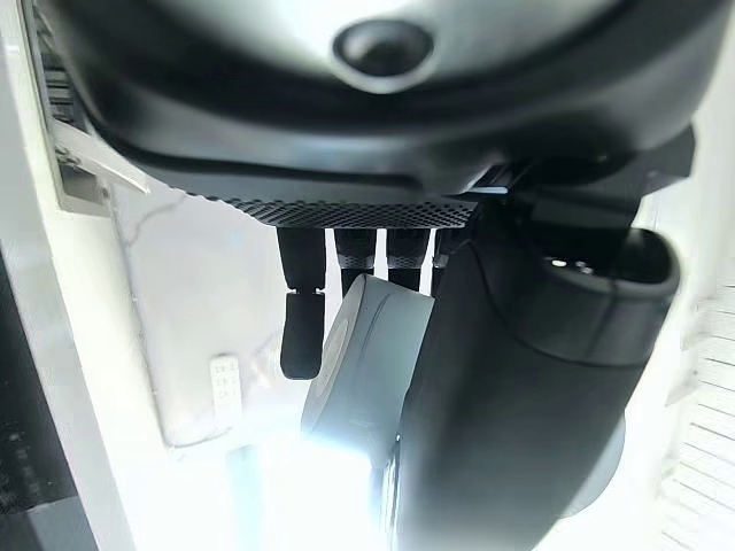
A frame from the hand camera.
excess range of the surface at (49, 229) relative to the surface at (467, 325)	10 inches
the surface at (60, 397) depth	14 inches
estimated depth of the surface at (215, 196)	3 inches
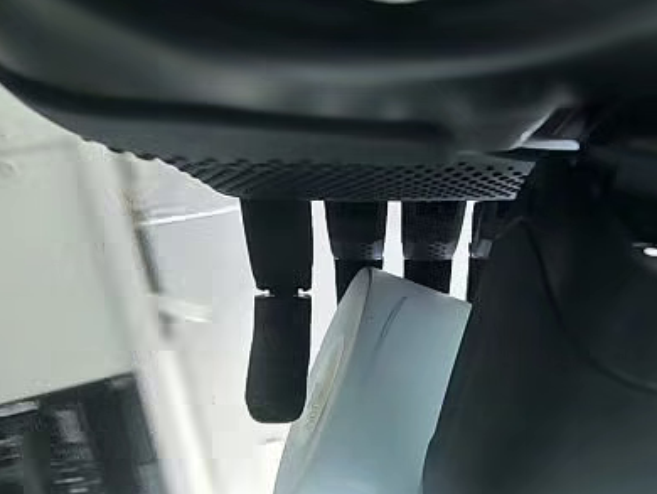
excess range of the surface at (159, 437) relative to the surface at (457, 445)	35 inches
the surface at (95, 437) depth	37 inches
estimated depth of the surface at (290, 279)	6 inches
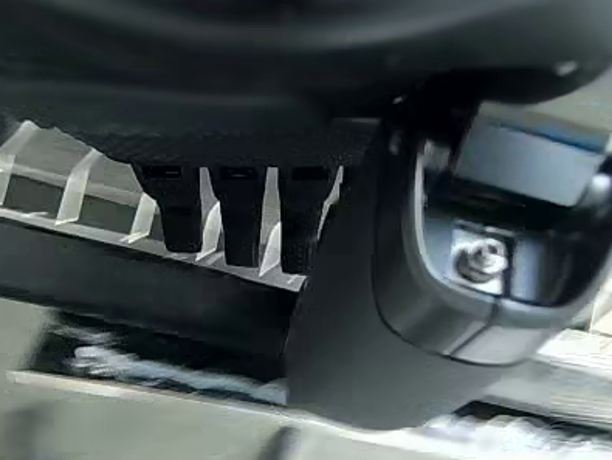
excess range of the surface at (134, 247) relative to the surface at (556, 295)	4 inches
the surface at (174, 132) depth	3 inches
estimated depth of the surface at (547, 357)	8 inches
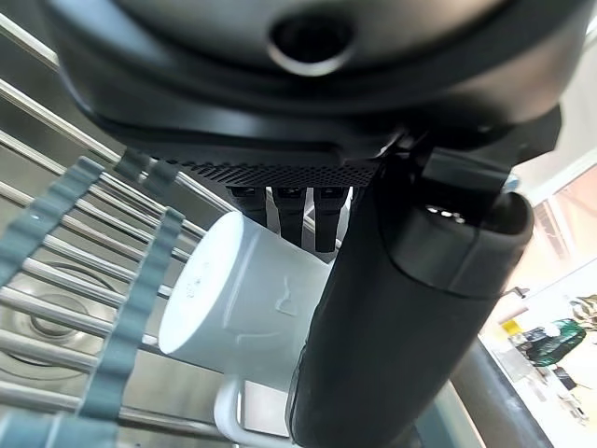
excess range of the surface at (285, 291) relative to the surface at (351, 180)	1 inch
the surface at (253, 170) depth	3 inches
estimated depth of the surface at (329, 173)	3 inches
